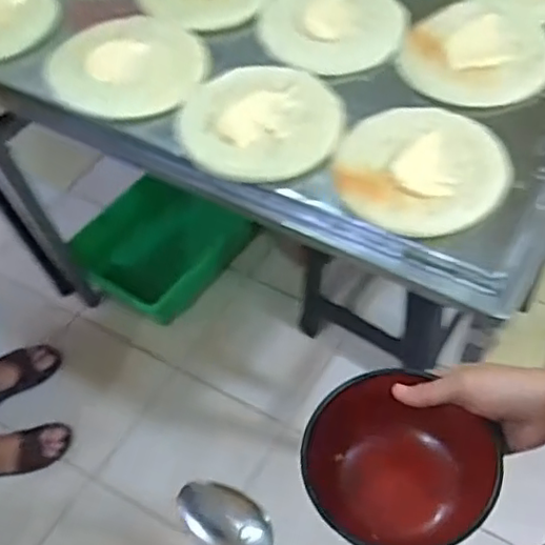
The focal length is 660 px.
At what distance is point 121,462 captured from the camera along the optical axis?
1.46m

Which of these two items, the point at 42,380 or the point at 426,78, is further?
the point at 42,380

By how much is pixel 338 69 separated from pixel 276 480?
0.87 meters

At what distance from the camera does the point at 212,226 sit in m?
1.72

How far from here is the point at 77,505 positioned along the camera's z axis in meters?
1.43

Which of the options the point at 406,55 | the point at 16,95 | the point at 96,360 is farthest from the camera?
the point at 96,360

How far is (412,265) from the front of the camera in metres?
0.75

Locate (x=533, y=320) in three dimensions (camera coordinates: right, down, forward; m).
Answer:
(0.647, 0.117, 1.564)

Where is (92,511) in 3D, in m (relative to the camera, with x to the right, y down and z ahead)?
(-0.379, 0.511, 1.424)

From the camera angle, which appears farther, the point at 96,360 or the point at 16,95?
the point at 96,360

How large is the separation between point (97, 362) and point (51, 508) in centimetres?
37.8

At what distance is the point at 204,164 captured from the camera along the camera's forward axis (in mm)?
833

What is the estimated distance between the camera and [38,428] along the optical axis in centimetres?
150.7

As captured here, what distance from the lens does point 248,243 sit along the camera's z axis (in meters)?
1.73

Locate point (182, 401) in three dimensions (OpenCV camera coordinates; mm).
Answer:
(-200, 296, 1521)

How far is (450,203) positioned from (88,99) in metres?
0.49

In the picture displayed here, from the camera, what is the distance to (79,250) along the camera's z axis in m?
1.68

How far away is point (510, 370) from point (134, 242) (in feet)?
4.45

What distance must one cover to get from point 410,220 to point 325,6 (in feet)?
1.40

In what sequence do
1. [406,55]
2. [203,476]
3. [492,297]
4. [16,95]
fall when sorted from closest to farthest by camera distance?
[492,297]
[406,55]
[16,95]
[203,476]

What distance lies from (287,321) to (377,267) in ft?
2.99

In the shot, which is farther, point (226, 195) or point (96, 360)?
point (96, 360)

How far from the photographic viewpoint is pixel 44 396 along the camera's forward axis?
1.53 m
